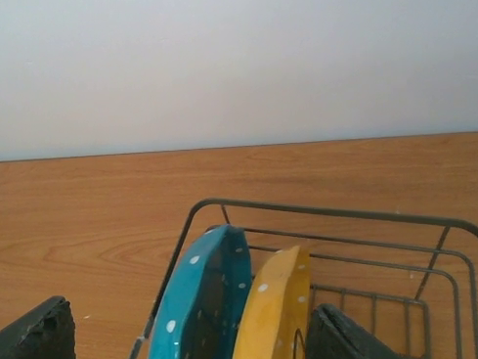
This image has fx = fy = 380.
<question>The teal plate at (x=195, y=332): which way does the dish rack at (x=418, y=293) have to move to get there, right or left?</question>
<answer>left</answer>
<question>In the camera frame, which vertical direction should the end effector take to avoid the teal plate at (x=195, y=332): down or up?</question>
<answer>up</answer>
